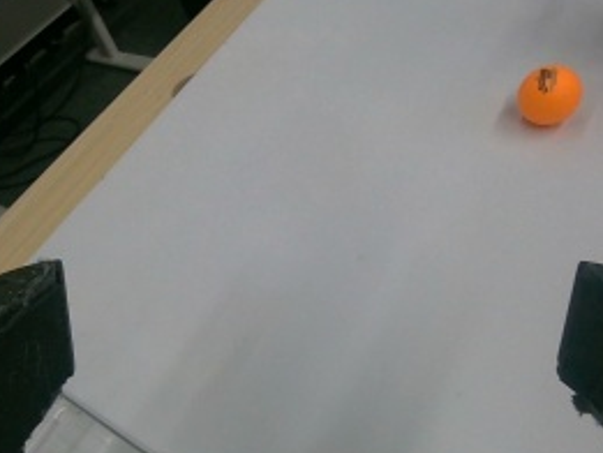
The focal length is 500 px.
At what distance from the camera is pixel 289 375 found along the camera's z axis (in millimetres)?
301

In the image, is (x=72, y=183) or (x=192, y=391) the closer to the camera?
(x=192, y=391)

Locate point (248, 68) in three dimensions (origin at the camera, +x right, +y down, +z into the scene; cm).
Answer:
(-5.4, -15.9, 50.9)

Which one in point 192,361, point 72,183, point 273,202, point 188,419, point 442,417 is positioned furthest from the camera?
point 72,183

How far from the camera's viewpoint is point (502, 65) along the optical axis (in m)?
0.432

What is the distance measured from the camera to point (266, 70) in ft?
1.644

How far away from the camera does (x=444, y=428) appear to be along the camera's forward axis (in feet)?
0.871

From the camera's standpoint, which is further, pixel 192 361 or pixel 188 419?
pixel 192 361

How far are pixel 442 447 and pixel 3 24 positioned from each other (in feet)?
6.166

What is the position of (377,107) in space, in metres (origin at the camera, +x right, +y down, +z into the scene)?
(0.064, -0.100, 0.434)

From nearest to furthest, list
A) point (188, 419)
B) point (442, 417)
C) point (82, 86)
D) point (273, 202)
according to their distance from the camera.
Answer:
1. point (442, 417)
2. point (188, 419)
3. point (273, 202)
4. point (82, 86)

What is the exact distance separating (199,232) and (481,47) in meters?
0.292

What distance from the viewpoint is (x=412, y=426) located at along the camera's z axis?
26.9cm

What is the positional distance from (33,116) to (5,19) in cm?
33.1

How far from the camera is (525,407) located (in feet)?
0.868

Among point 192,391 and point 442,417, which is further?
point 192,391

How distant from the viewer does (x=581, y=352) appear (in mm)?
79

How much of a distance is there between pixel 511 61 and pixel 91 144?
404 millimetres

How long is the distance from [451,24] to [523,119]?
142 millimetres

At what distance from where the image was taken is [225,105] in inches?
18.92

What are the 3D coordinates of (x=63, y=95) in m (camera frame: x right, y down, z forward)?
(-0.889, -0.486, 1.830)

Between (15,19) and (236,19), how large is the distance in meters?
1.429

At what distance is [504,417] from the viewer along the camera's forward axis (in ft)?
0.865
